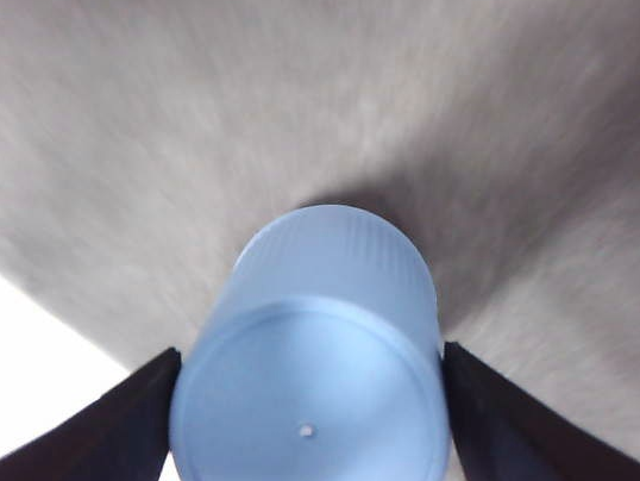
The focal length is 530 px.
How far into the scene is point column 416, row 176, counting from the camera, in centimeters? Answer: 21.8
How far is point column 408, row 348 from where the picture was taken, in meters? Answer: 0.105
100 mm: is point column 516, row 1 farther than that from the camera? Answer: yes
